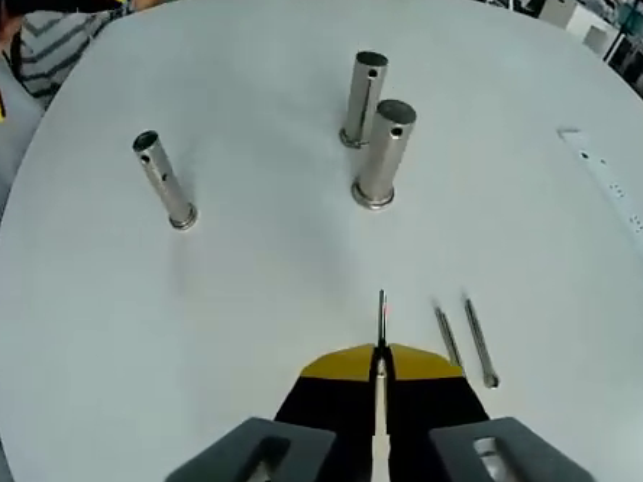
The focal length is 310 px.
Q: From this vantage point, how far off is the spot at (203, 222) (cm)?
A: 17.2 cm
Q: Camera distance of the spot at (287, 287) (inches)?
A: 6.2 in
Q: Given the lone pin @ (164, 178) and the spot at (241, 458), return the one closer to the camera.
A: The spot at (241, 458)
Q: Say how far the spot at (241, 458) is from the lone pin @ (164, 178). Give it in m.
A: 0.128 m
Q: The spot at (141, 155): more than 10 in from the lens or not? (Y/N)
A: N
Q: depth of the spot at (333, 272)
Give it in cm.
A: 16.2 cm
